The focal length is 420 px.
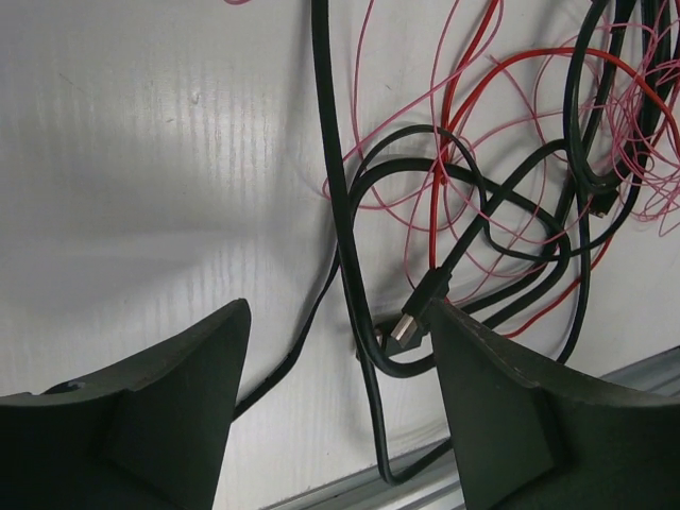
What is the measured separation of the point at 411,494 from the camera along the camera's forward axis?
0.30 meters

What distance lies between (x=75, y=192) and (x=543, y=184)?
0.25m

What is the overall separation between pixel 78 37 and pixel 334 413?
0.20 meters

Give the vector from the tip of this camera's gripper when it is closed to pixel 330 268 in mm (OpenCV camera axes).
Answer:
(-4, -14, 53)

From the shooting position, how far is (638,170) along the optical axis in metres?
0.27

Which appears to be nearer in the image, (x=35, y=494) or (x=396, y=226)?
(x=35, y=494)

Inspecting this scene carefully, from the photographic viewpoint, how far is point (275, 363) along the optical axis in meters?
0.20

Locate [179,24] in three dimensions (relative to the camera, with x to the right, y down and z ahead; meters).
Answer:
(-0.056, -0.081, 0.141)

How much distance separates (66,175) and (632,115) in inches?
13.01

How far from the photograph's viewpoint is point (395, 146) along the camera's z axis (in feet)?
0.66

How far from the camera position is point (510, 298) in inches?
11.13

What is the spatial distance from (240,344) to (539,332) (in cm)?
26.1

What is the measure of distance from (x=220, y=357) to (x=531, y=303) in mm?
226

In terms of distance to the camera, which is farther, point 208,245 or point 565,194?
point 565,194

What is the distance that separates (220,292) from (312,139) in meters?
0.08

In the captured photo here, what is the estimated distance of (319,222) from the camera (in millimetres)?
192

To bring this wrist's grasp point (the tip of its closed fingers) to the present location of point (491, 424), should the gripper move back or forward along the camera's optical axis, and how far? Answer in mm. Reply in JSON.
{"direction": "back", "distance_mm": 62}

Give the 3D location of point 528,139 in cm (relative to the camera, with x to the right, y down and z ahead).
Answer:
(11.1, -7.2, 24.6)

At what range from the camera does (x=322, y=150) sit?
0.18 meters

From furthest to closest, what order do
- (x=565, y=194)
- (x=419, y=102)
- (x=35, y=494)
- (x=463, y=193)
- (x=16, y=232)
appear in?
1. (x=565, y=194)
2. (x=463, y=193)
3. (x=419, y=102)
4. (x=16, y=232)
5. (x=35, y=494)

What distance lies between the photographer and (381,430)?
225 mm

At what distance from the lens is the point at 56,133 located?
0.439ft

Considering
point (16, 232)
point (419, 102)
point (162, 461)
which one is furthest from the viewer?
point (419, 102)

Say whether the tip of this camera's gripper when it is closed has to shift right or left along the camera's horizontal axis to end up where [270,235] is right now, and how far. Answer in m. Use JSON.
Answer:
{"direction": "left", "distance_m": 0.030}

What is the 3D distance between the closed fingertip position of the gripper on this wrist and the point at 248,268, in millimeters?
53

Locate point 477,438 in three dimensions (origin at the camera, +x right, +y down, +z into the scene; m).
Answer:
(0.031, 0.041, 0.096)

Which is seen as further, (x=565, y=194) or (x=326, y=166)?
(x=565, y=194)
